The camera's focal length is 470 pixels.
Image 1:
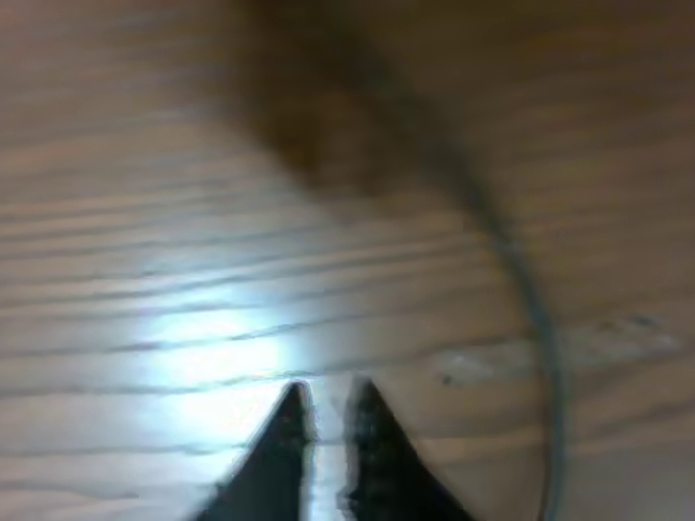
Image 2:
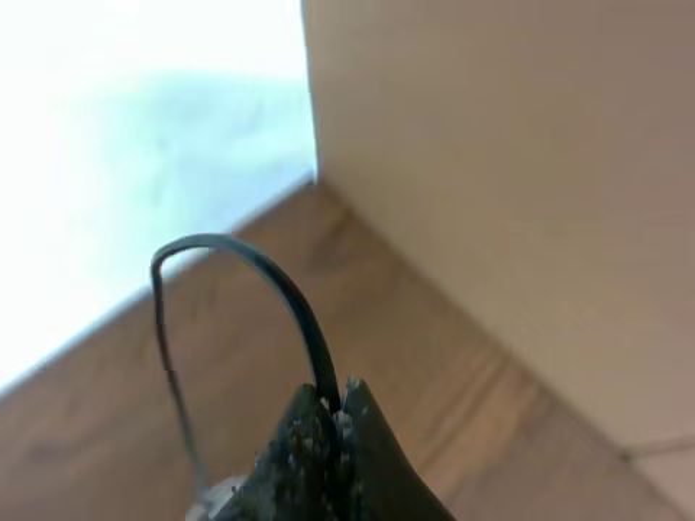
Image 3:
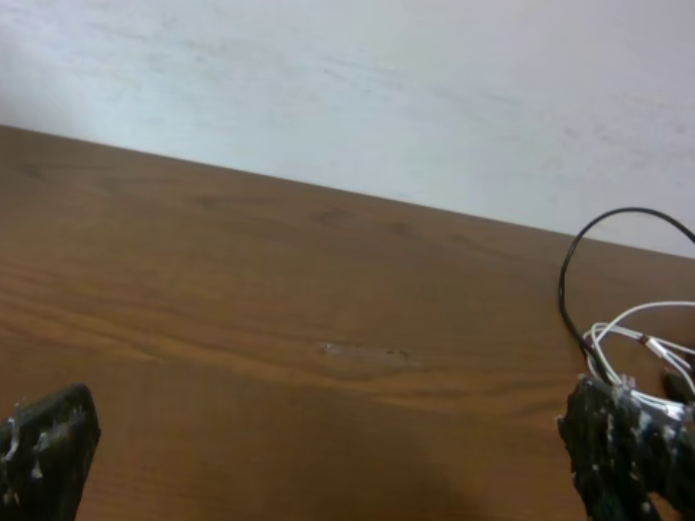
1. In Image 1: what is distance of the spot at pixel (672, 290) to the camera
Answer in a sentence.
It's about 0.158 meters away.
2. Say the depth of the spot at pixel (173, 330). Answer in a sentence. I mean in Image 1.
That's 0.144 meters.
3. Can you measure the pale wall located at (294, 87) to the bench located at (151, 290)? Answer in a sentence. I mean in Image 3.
I get 0.310 meters.
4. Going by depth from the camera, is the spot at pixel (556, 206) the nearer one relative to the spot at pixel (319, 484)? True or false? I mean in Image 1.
true
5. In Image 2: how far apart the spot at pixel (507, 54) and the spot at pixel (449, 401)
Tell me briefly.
approx 0.303 meters
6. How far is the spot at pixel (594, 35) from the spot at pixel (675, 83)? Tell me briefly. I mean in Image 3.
Straight line: 0.114 meters.
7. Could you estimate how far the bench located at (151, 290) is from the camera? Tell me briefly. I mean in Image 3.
Depth: 0.373 meters.
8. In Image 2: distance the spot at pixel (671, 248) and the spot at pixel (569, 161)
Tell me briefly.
About 0.069 meters.
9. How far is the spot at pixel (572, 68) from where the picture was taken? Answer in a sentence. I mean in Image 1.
The camera is 0.130 meters from the spot at pixel (572, 68).
